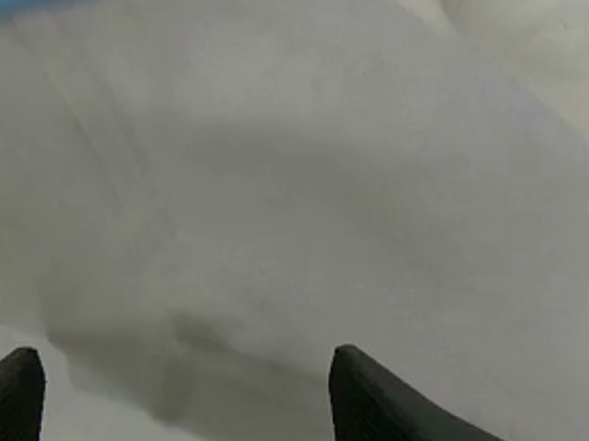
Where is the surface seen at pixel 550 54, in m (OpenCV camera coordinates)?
(0.073, -0.048, 0.248)

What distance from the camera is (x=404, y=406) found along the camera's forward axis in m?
0.12

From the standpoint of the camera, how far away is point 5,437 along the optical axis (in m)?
0.11

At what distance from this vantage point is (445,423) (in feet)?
0.36

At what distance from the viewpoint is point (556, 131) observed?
248 mm

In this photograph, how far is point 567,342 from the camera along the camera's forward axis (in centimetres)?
25.5

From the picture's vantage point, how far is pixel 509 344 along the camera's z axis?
25.7 centimetres

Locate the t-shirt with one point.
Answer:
(346, 162)

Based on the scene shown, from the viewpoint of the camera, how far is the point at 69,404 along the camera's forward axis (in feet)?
1.24

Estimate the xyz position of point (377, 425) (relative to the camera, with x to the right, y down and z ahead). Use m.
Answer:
(0.012, 0.029, 0.118)

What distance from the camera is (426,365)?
260mm
